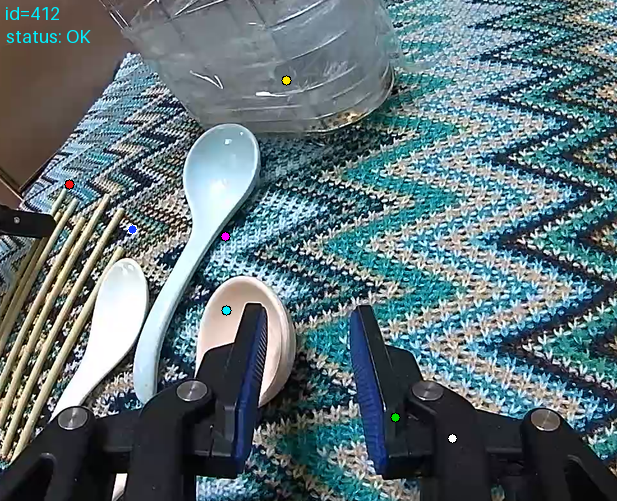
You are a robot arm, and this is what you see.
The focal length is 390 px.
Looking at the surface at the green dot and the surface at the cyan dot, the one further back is the surface at the cyan dot.
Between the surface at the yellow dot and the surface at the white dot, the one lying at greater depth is the surface at the yellow dot.
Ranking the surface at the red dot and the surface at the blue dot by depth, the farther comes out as the surface at the red dot.
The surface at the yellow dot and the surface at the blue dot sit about 137 mm from each other.
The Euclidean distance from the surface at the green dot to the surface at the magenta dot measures 145 mm.
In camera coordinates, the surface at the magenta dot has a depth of 199 mm.
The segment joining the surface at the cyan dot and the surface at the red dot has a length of 273 mm.
